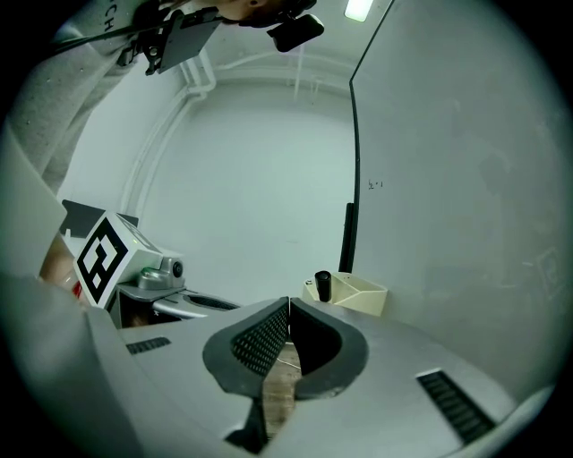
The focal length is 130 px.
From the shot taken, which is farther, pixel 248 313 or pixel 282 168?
pixel 282 168

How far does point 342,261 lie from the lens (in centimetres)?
31.0

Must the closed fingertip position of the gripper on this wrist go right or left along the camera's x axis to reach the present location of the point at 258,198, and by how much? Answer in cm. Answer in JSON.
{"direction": "left", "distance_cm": 31.1}

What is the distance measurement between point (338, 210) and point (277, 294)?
3.730 feet

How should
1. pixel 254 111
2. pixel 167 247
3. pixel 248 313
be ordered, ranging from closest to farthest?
pixel 248 313 → pixel 167 247 → pixel 254 111

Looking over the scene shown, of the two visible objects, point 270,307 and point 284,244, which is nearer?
point 270,307

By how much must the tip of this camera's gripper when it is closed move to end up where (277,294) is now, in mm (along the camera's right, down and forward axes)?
(-94, 650, 1237)

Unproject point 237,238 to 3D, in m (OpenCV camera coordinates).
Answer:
(-0.528, 0.107, 1.383)

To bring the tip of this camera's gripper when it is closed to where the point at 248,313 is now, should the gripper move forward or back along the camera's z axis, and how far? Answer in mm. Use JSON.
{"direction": "back", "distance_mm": 32}

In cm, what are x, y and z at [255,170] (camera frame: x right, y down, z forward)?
(-36.7, -66.7, 146.2)

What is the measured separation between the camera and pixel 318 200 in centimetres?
145.2

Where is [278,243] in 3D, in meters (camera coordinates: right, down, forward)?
(-0.090, 0.160, 1.390)

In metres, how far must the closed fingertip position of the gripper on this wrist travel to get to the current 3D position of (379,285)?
0.182

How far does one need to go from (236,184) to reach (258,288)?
3.825 ft

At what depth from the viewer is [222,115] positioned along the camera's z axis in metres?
1.540

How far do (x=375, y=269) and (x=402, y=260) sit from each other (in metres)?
0.059

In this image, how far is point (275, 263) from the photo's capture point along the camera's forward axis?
4.497ft

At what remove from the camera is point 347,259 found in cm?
29.9

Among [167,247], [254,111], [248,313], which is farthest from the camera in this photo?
[254,111]

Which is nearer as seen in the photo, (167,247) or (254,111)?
(167,247)

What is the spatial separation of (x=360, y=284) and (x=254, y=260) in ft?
4.130

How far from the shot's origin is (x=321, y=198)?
1457 millimetres

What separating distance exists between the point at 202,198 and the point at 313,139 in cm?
154.3

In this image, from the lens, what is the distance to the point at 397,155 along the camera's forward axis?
0.187 meters

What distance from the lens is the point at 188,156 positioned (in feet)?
4.769

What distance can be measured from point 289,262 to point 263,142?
1.465 meters

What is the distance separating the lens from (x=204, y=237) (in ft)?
4.492
